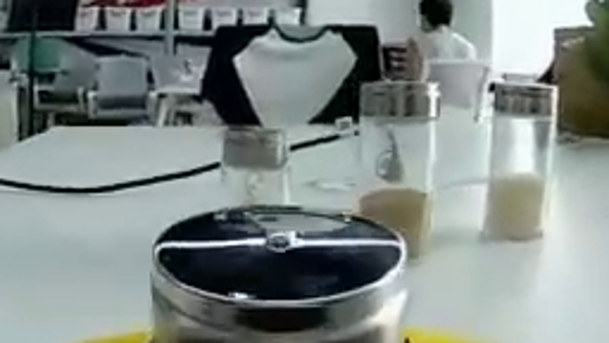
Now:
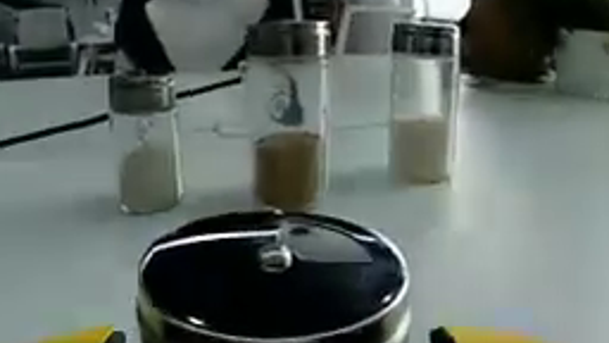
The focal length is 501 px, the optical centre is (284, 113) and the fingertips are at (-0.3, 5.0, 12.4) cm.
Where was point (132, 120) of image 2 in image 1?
[241, 175]
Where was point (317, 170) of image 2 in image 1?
[422, 227]
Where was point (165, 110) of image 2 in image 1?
[277, 167]
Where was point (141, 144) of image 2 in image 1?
[249, 199]
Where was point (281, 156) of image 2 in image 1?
[385, 212]
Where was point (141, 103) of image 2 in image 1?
[253, 159]
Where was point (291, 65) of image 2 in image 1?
[399, 125]
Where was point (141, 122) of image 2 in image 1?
[250, 177]
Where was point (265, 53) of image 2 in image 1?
[377, 114]
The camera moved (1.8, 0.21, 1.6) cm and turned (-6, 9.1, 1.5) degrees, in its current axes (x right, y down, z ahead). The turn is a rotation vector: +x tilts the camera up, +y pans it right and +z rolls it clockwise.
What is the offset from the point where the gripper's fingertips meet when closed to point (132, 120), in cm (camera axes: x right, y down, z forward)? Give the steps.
Same point in image 1: (241, 175)
Lens distortion: too large to triangulate
Depth by eye ≈ 30.1 cm
Right of the camera ≈ -9.5 cm
Down from the camera ≈ 0.4 cm
From the fingertips = (right, down, depth) - fingertips = (-9.5, 0.4, 30.1) - (-0.3, 5.0, 12.4) = (-9.2, -4.6, 17.7) cm
Would closing now pinch that exact spot? no
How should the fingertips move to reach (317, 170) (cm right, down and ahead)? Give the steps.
Same point in image 1: (422, 227)
Lens distortion: too large to triangulate
Depth by eye ≈ 32.5 cm
Right of the camera = (x - centre x) · depth / focal length = (317 - 284) · 32.5 / 501 = 2.1 cm
Down from the camera = (y - centre y) · depth / focal length = (170 - 113) · 32.5 / 501 = 3.7 cm
From the fingertips = (right, down, depth) - fingertips = (2.1, 3.7, 32.5) - (-0.3, 5.0, 12.4) = (2.4, -1.3, 20.1) cm
Would closing now pinch that exact spot? no
